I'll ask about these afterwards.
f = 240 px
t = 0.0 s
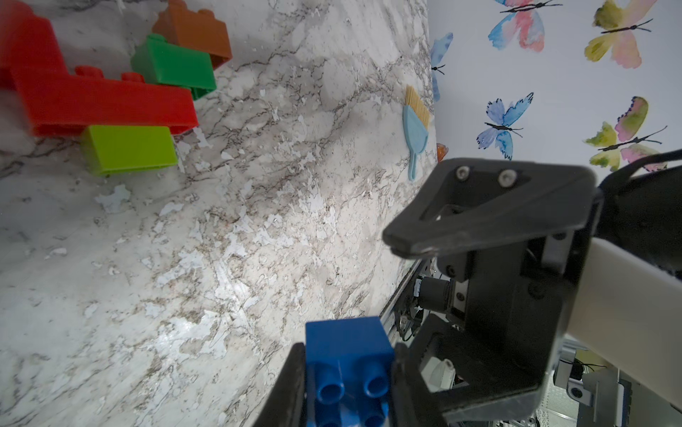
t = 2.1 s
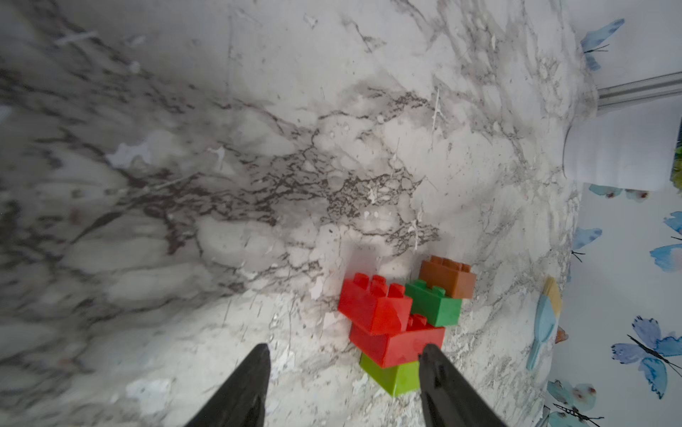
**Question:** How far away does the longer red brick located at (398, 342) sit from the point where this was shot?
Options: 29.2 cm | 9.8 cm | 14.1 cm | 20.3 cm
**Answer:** 14.1 cm

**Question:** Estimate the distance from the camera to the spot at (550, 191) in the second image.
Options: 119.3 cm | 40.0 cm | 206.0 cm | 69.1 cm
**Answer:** 40.0 cm

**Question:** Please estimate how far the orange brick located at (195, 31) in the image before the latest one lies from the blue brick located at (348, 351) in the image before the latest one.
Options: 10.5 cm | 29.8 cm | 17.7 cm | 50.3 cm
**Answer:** 17.7 cm

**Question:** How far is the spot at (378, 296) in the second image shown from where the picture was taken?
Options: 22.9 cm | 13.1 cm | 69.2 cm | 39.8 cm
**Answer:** 13.1 cm

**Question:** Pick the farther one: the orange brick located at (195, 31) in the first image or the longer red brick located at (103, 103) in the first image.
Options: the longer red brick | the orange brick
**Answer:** the orange brick

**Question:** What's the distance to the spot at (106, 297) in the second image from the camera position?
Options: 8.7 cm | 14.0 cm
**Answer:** 8.7 cm

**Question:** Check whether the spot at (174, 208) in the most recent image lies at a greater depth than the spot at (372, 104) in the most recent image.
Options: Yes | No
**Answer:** No

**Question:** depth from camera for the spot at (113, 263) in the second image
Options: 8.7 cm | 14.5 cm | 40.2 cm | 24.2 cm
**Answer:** 8.7 cm

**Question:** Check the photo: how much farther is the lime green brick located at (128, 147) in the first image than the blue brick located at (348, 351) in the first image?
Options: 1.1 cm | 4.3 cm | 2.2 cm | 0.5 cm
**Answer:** 4.3 cm

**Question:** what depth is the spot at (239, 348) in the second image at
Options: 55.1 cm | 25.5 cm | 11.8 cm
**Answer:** 11.8 cm

